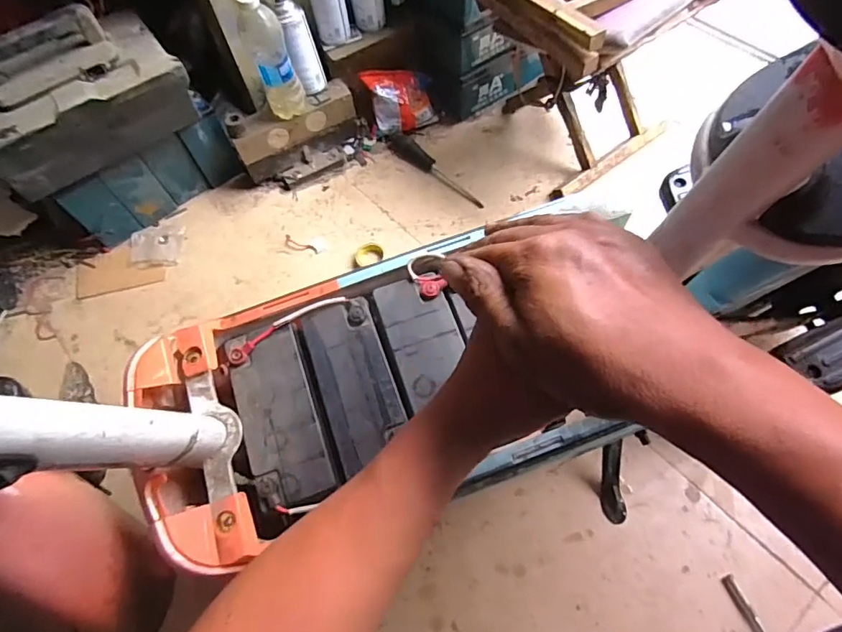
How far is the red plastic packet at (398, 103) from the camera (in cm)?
101.6
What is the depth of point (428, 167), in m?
0.959
